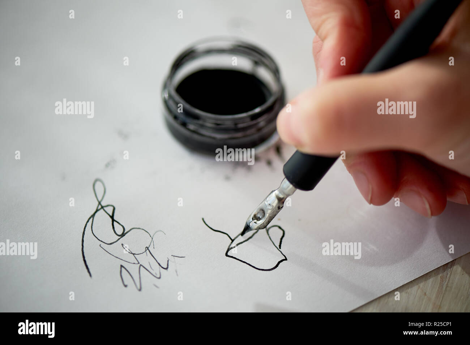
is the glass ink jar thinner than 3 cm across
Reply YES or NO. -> NO
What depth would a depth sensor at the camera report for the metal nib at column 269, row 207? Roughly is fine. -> 15 cm
